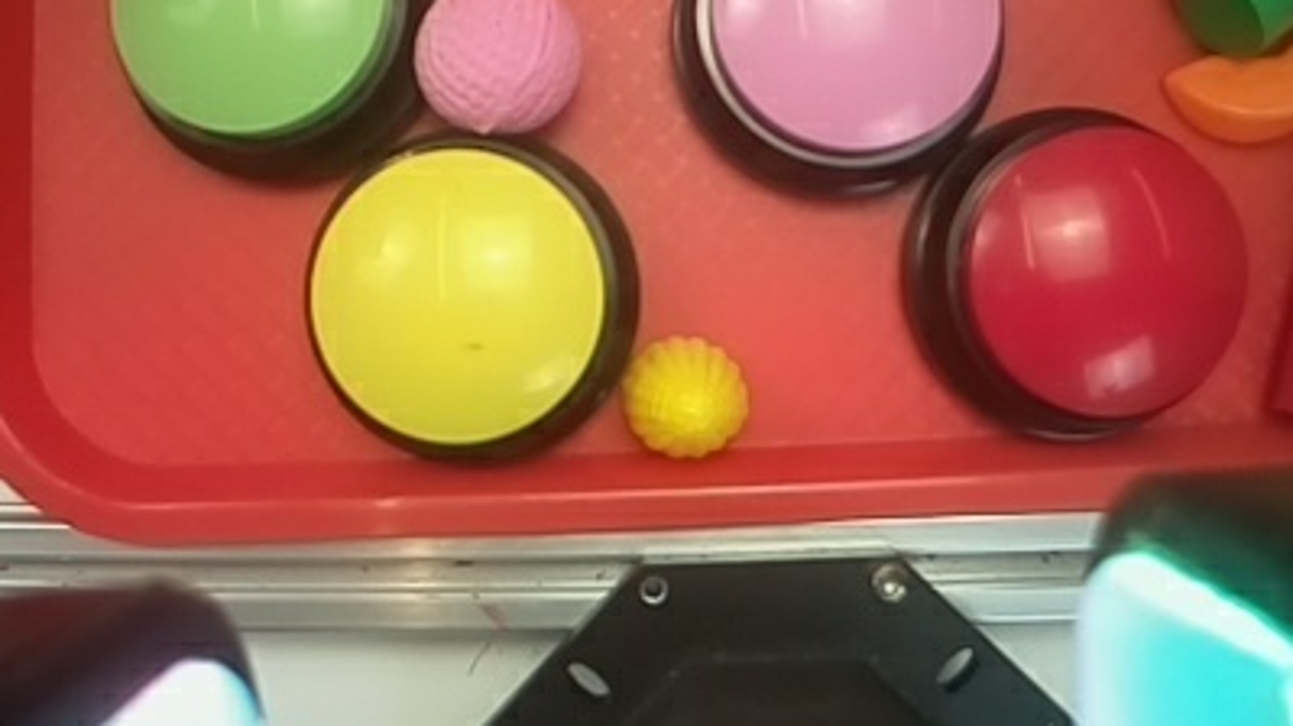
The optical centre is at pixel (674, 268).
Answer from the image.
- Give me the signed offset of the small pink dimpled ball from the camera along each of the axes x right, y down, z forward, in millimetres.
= [-42, -52, 257]
